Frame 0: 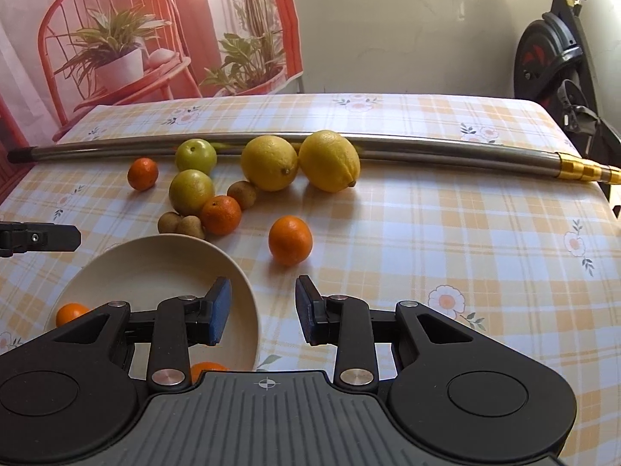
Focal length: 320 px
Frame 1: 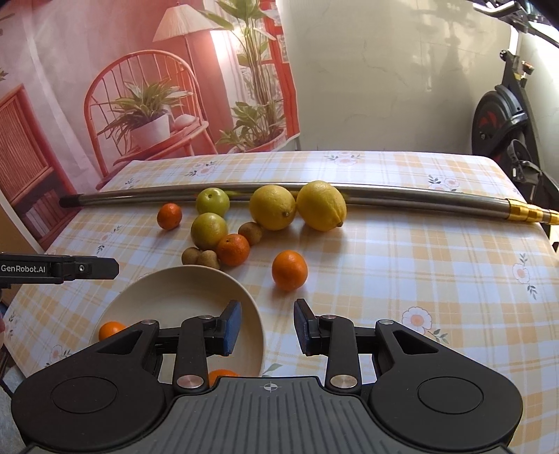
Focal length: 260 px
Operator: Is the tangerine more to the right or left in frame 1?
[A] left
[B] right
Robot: [A] left
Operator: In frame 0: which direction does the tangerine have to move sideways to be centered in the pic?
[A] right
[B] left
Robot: [A] right
